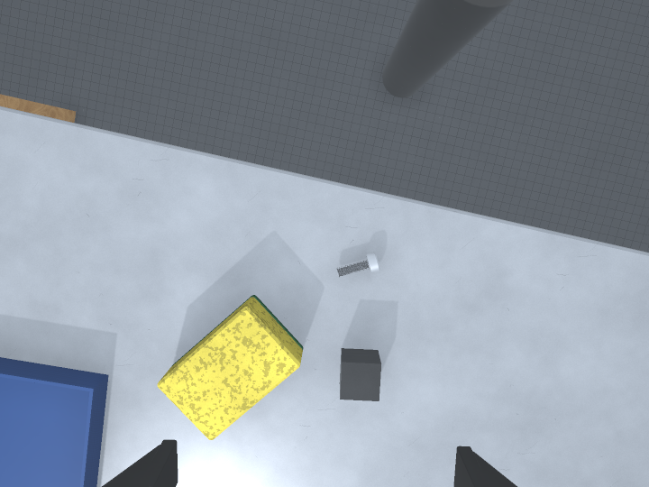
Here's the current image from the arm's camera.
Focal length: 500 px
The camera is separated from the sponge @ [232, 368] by 36.8 cm.
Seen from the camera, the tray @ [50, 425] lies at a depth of 41.5 cm.
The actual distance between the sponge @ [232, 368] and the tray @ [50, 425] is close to 17.6 cm.
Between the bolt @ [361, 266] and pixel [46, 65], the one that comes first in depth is the bolt @ [361, 266].
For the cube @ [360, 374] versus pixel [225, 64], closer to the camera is the cube @ [360, 374].
